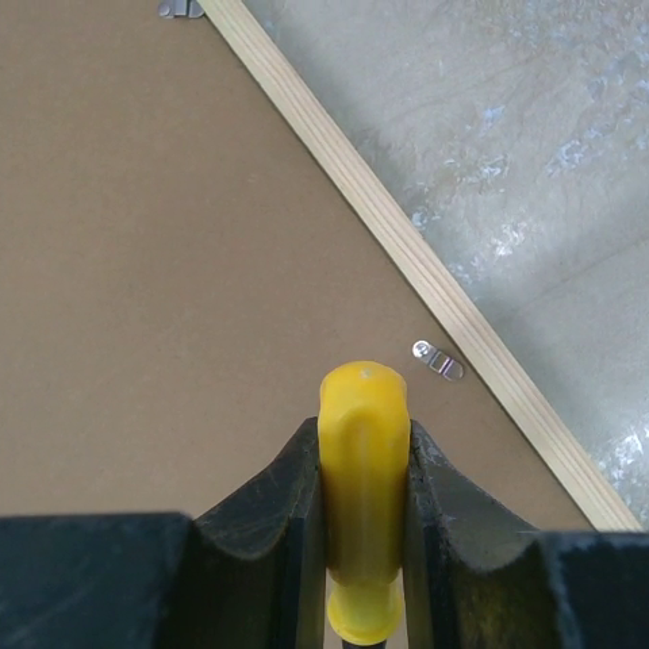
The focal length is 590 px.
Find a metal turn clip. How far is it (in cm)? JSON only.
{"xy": [438, 360], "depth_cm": 24.8}
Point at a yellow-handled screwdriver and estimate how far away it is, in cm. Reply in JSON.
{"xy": [364, 460], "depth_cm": 10.4}
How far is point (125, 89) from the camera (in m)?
0.265
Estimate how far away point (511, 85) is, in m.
0.249
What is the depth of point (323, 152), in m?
0.253
